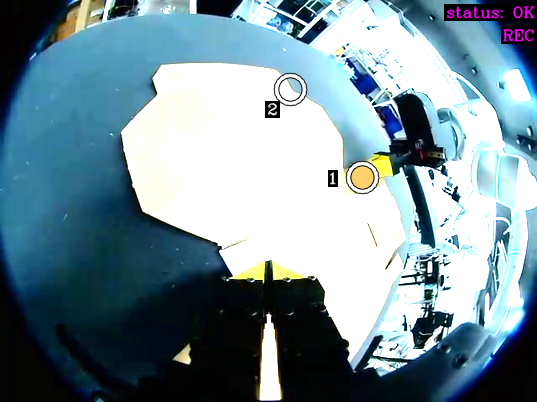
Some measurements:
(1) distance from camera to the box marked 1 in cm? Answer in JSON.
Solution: {"estimate_cm": 20.8}
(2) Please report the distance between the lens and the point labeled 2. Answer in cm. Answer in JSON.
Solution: {"estimate_cm": 22.4}
